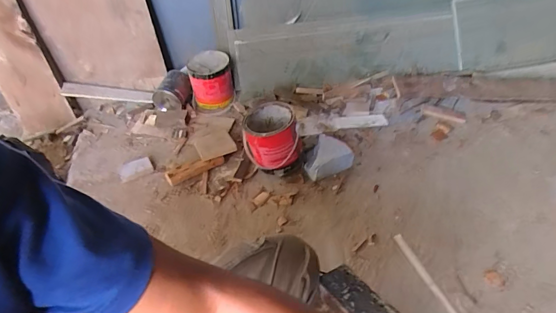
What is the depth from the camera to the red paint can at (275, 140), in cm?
106.8
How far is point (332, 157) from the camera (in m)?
1.060
